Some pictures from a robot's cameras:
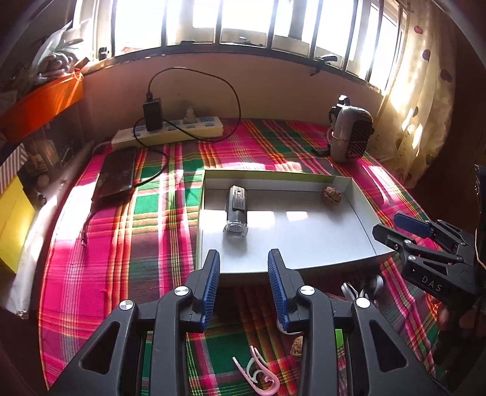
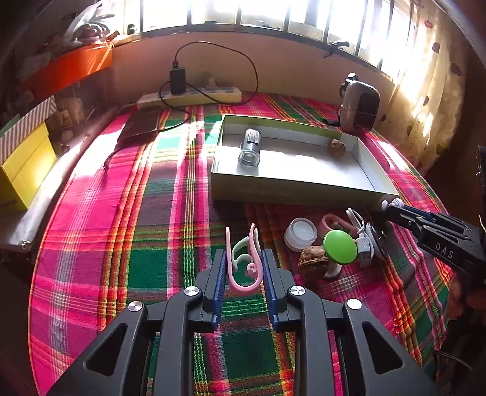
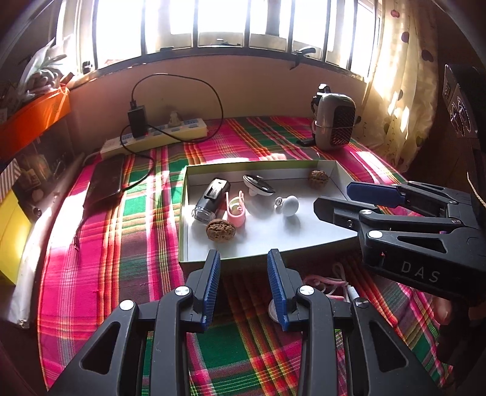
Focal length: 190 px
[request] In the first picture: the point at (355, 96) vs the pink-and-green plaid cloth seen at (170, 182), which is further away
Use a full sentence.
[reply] Comparing how far the point at (355, 96) and the pink-and-green plaid cloth seen at (170, 182) are from the camera, the farther is the point at (355, 96).
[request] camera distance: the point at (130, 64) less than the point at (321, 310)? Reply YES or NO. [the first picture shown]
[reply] NO
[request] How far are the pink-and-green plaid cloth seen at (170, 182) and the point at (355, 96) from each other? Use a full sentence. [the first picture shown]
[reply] The pink-and-green plaid cloth seen at (170, 182) and the point at (355, 96) are 26.8 inches apart.
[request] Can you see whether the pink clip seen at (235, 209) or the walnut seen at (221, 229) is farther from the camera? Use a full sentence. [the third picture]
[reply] Comparing the walnut seen at (221, 229) and the pink clip seen at (235, 209), the more distant object is the pink clip.
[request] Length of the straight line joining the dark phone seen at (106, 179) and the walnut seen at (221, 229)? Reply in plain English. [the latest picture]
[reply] Straight-line distance, the dark phone seen at (106, 179) to the walnut seen at (221, 229): 9.5 inches.
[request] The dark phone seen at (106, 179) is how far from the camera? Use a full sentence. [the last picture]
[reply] The picture puts the dark phone seen at (106, 179) at a depth of 10.4 inches.
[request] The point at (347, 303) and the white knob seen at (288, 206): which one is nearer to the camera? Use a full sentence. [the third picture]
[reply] From the camera's viewpoint, the closer of the point at (347, 303) and the white knob seen at (288, 206) is the point at (347, 303).
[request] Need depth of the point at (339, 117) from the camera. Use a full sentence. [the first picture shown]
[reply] From where the picture was taken, the point at (339, 117) is about 12.6 inches away.
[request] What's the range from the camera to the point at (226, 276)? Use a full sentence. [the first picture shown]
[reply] Relative to the camera, the point at (226, 276) sits at a depth of 6.0 inches.
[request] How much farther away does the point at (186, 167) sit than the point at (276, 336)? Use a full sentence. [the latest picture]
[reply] How much farther the point at (186, 167) is than the point at (276, 336) from the camera: 4.4 inches.
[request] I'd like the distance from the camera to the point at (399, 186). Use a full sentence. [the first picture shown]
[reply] The picture puts the point at (399, 186) at a depth of 14.5 inches.
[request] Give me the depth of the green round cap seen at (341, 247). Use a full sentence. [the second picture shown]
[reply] The green round cap seen at (341, 247) has a depth from the camera of 5.4 inches.
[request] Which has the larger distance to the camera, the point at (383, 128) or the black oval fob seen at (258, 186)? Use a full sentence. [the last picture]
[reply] Between the black oval fob seen at (258, 186) and the point at (383, 128), the one that lies farther from the camera is the point at (383, 128).
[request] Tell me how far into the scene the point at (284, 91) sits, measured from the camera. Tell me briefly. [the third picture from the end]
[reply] The depth at the point at (284, 91) is 18.4 inches.
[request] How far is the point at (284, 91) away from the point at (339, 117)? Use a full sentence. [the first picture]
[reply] The 3D distance between the point at (284, 91) and the point at (339, 117) comes to 9.0 inches.
